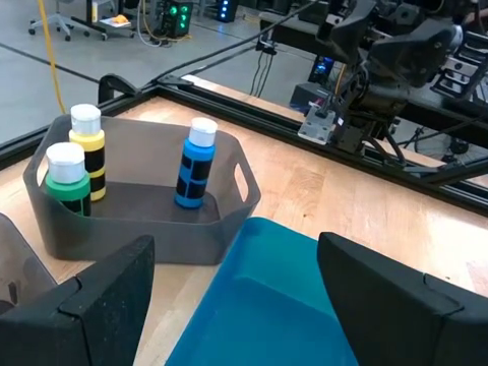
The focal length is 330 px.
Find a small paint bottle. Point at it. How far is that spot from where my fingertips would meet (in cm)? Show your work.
Where the fingertips would meet: at (234, 244), depth ≈ 11.0 cm
Small paint bottle: at (66, 179), depth ≈ 25.1 cm
Ahead = object depth - fingertip depth = 25.1 - 11.0 = 14.1 cm
Right of the fingertips ≈ -11.5 cm
Down from the fingertips ≈ -2.5 cm
Distance = √(ahead² + right² + down²) = √(14.1² + (-11.5)² + (-2.5)²) = 18.4 cm
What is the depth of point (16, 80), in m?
2.618
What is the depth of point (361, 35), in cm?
35.5
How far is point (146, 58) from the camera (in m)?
3.752
